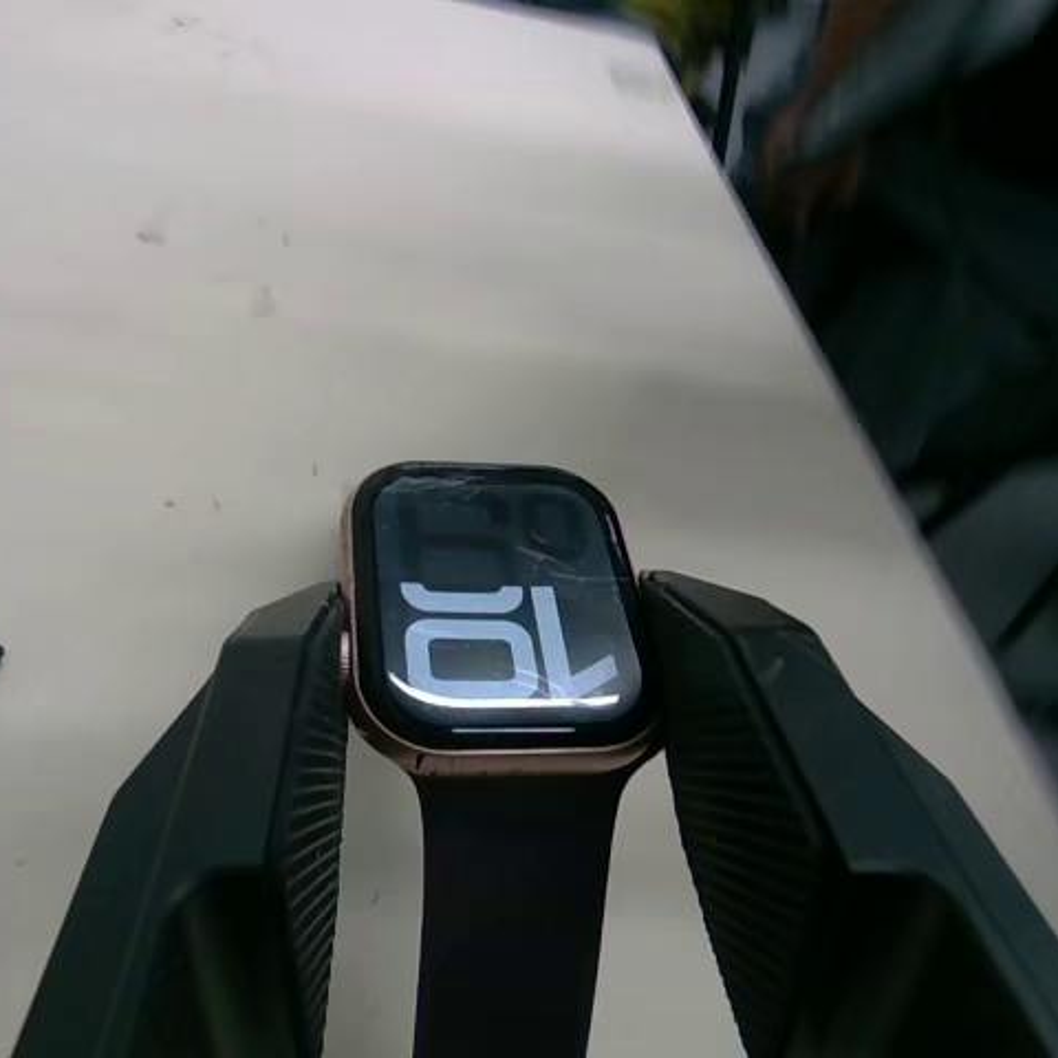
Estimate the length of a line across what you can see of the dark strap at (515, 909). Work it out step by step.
Real size ~ 1.8 cm
Edges: (423, 910), (603, 909)
Size in the image = sqrt((603 - 423)**2 + (910 - 909)**2) = 180 px
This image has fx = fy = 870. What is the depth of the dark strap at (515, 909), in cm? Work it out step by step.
Depth = focal length * real size / size in the image = 870 * 1.8 / 180 = 8.7 cm
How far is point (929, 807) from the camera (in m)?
0.061
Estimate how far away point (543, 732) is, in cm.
8.4
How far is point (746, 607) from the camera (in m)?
0.087
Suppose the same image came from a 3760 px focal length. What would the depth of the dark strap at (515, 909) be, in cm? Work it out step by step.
Depth = focal length * real size / size in the image = 3760 * 1.8 / 180 = 37.6 cm
